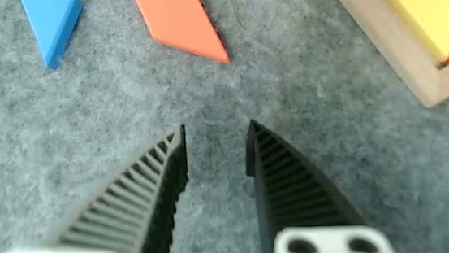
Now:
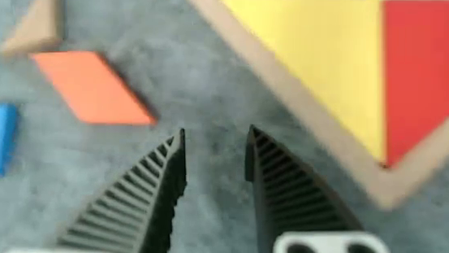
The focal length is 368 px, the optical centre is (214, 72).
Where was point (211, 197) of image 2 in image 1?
hidden
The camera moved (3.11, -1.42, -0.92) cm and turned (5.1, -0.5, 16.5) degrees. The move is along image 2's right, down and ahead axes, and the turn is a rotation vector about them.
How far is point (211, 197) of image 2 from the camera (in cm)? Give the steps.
Match in image 1: hidden, so can't triangulate
Depth by eye ≈ 14.7 cm
